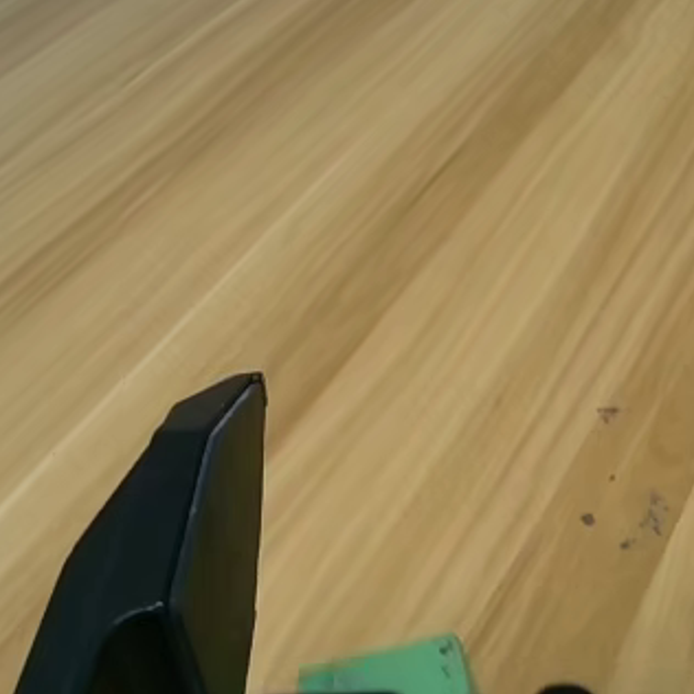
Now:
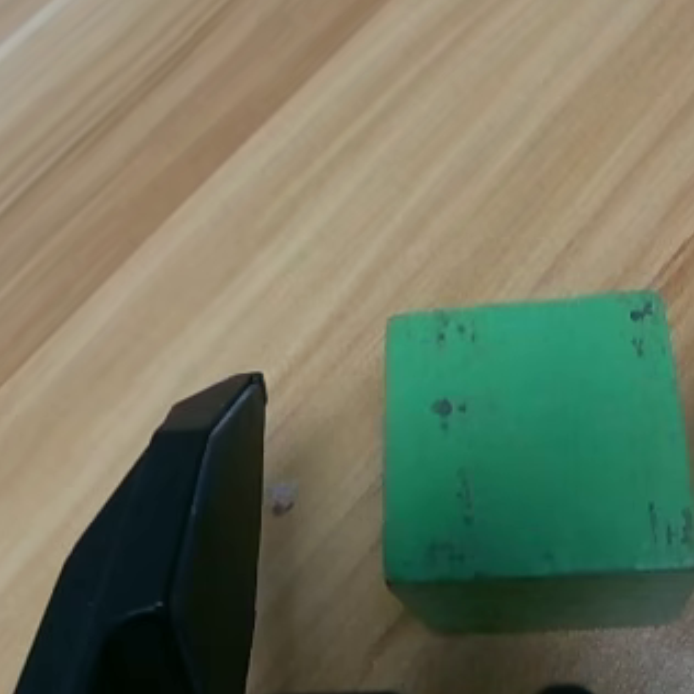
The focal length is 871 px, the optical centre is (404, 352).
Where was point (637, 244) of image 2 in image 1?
[470, 589]
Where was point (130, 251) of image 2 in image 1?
hidden
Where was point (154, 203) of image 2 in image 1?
hidden
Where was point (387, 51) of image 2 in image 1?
[294, 468]
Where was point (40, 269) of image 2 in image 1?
hidden
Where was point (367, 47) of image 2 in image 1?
[280, 466]
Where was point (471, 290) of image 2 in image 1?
[363, 637]
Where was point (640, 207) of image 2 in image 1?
[469, 562]
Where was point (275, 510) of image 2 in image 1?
out of view
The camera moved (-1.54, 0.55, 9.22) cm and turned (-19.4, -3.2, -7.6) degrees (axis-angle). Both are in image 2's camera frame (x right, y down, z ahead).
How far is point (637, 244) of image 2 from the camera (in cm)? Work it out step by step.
Same point in image 1: (470, 589)
Lens distortion: small
Without the rotation = (470, 589) rotated by (19.4, 3.2, 7.6) degrees = (505, 299)
Shift in x = 505 - 637 = -132 px
Pixels from centre = 505 - 404 = 101 px
Depth = (focal length × move right - pixels from centre × move ahead) / shift = (871 × (-1.54) - 101 × 9.22) / (-132) = (-1341.34 - 931.22) / (-132) = -2272.56 / (-132) = 17.2 cm
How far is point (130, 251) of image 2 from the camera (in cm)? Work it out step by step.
Same point in image 1: hidden, so can't triangulate
Depth by eye ≈ 19.2 cm
